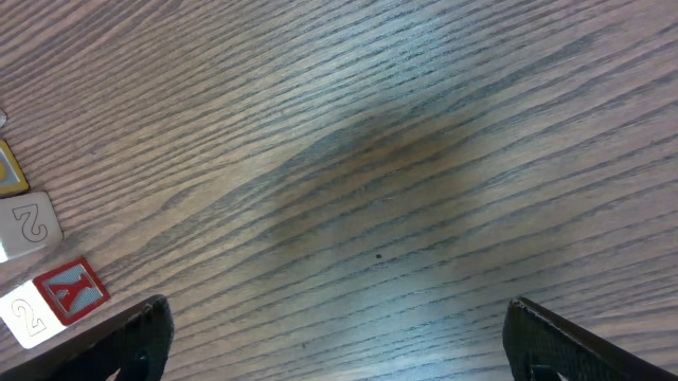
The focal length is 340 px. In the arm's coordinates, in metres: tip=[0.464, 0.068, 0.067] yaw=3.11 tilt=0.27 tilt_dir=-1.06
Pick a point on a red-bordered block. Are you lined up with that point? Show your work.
Red-bordered block: at (69, 286)
Where the gripper would land: (357, 231)
Gap right in the image ≈ -0.152 m
Gap up in the image ≈ -0.034 m
Image right, in the arm's axes = (cos(yaw), sin(yaw)) = (cos(3.11), sin(3.11)) = (-1.000, 0.032)
Image up, in the arm's axes = (-sin(yaw), cos(yaw)) = (-0.032, -1.000)
Move = gap right * image right + gap up * image up = -0.152 * (-1.000, 0.032) + (-0.034) * (-0.032, -1.000) = (0.153, 0.029) m
New position = tip + move = (0.464, 0.068) + (0.153, 0.029) = (0.617, 0.097) m
Distance to move = sqrt(0.153^2 + 0.029^2) = 0.156 m
Lined up (within 0.02 m)? 0.156 >= 0.02, so no
